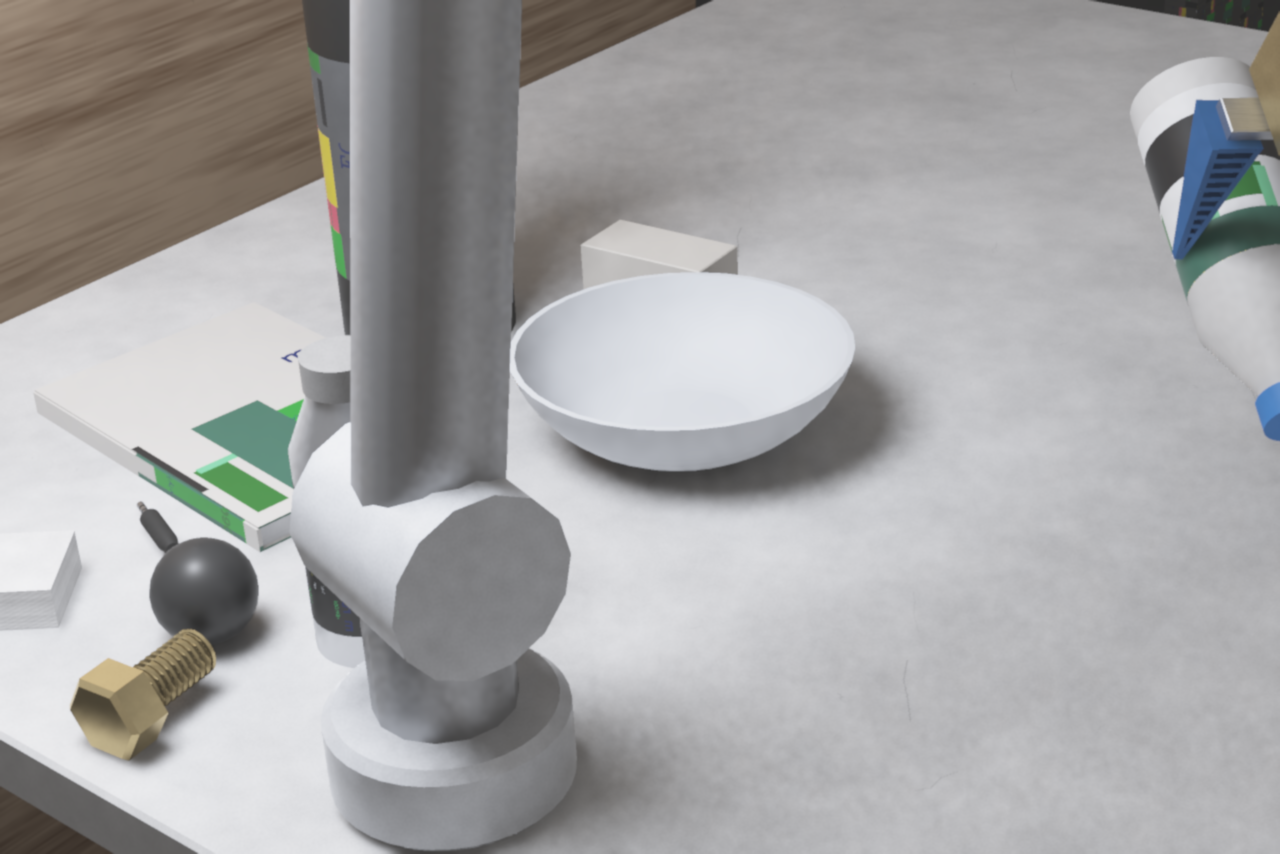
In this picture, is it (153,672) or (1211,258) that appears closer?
(153,672)

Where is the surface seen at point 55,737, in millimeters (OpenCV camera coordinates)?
(-220, 117, 807)

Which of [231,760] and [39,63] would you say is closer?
[231,760]

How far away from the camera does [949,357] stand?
41.00 inches

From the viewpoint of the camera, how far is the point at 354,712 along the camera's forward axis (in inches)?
29.64

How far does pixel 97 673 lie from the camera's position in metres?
0.79

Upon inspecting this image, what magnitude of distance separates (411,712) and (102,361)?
421mm

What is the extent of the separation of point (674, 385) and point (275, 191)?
0.51 metres

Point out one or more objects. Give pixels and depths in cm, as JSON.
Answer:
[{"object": "plug", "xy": [157, 528], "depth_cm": 91.9}, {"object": "bowl", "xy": [682, 367], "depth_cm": 102.8}]

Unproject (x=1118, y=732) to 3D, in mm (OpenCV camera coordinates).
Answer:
(174, 111, 779)

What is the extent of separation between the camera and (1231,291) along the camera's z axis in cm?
88.8

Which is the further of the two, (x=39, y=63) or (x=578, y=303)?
(x=39, y=63)

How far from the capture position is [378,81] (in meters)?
0.64

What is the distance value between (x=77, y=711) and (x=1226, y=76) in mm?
550

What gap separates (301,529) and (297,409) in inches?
10.96

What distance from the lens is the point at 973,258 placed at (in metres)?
1.14

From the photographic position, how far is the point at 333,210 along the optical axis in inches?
41.19

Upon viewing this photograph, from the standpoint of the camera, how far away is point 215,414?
100.0 centimetres
